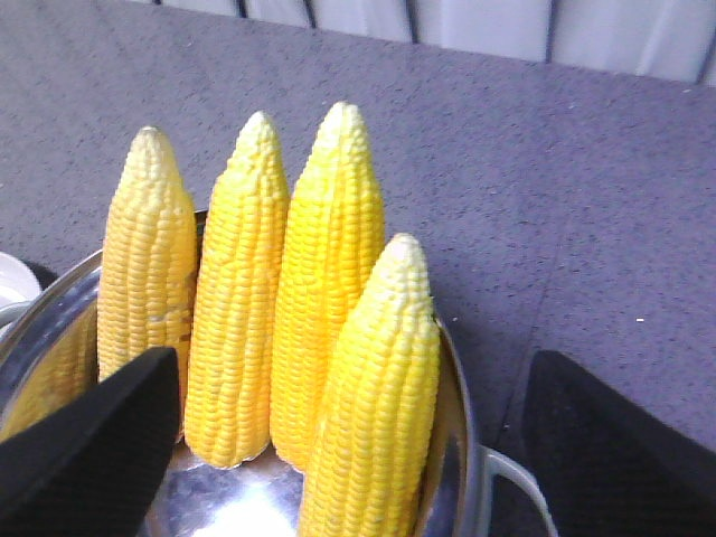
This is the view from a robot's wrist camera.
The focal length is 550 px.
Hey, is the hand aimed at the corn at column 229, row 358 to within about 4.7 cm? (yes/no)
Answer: No
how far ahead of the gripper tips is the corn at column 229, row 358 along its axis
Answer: Around 13.0 cm
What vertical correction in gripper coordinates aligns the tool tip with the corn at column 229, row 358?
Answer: 7.3 cm down
